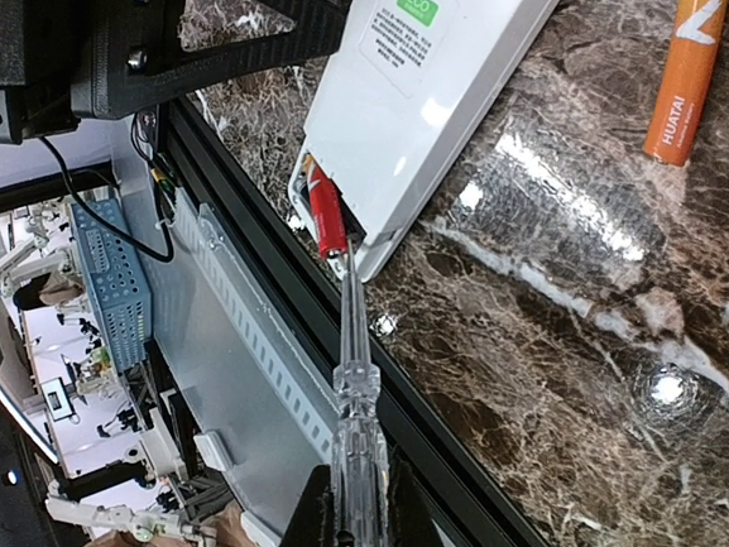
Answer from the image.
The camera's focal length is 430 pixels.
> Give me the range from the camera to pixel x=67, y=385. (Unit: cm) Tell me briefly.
Pixel x=67, y=385 appears at a camera distance of 265.7 cm.
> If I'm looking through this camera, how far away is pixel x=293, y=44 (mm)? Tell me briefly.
The depth of pixel x=293, y=44 is 119 mm.
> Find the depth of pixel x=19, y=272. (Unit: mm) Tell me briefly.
Relative to the camera, pixel x=19, y=272 sits at a depth of 922 mm.
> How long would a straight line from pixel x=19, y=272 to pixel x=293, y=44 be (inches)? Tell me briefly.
The estimated distance from pixel x=293, y=44 to pixel x=19, y=272 is 48.1 in.
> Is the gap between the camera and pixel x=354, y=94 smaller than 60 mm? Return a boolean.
false
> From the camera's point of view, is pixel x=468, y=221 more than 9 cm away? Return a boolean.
true
